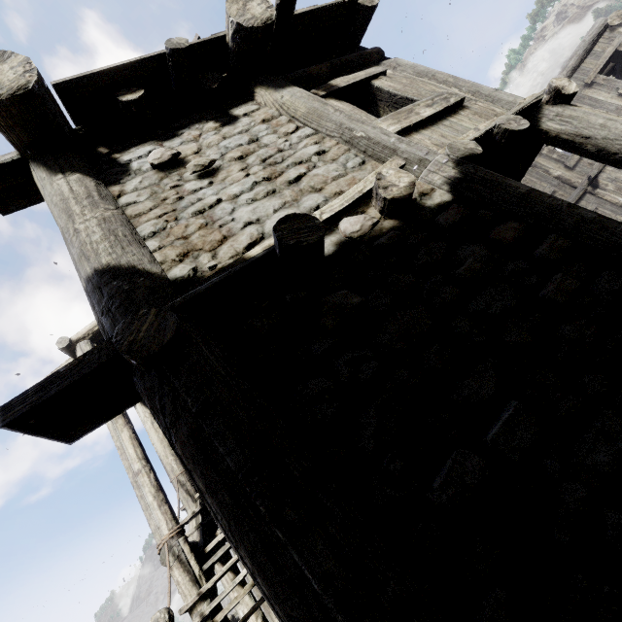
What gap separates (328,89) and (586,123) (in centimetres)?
303

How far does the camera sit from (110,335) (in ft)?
6.01

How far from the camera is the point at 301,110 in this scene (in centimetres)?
348

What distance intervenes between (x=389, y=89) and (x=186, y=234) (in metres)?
3.62

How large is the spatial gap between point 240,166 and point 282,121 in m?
0.97

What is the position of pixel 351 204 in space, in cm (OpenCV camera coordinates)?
(32, -84, 246)

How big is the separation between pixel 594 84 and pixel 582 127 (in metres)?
11.5

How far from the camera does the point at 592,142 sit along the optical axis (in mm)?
3463

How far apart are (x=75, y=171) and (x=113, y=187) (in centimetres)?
31

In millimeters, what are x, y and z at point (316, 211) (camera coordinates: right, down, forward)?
(41, -766, 2393)

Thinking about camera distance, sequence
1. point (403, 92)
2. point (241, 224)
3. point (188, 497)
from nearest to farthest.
1. point (241, 224)
2. point (403, 92)
3. point (188, 497)

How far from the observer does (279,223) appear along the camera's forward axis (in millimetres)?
1927

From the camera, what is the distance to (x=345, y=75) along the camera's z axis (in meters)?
4.64

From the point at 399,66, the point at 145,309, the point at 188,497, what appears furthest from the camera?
the point at 188,497

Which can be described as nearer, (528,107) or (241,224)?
(241,224)

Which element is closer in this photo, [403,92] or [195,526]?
[403,92]

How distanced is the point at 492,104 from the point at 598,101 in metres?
11.3

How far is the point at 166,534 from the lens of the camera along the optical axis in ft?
17.7

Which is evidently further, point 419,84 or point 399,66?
point 399,66

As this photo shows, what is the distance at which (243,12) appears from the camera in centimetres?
341

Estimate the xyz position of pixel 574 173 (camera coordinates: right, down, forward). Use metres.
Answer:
(9.84, -5.13, 11.59)

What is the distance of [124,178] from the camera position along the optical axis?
299cm

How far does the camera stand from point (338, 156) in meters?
3.04
